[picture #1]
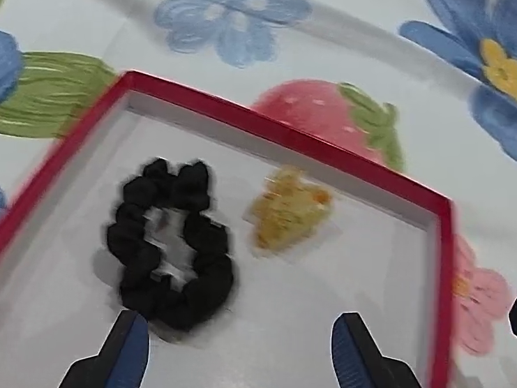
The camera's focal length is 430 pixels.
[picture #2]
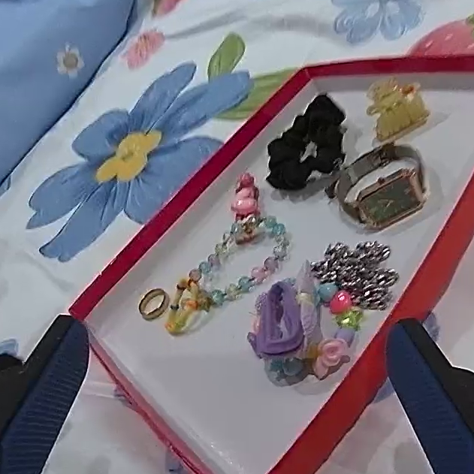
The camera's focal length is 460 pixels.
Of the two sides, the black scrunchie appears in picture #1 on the left.
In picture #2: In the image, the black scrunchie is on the right.
